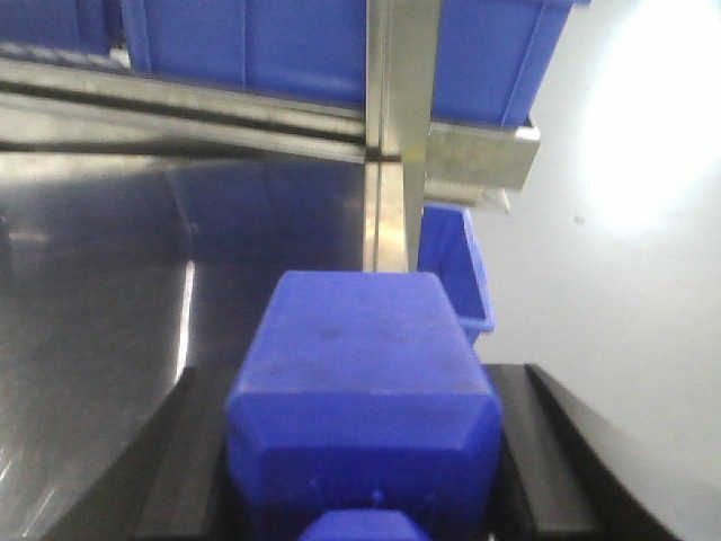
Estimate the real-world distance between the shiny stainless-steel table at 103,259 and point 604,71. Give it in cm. about 247.3 cm
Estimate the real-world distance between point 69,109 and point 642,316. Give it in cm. about 130.2 cm
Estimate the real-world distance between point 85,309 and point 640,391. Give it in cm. about 115.5 cm
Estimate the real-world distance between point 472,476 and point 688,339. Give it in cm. about 145.4 cm
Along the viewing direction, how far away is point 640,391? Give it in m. about 1.199 m
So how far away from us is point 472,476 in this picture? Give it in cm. about 7.9 cm
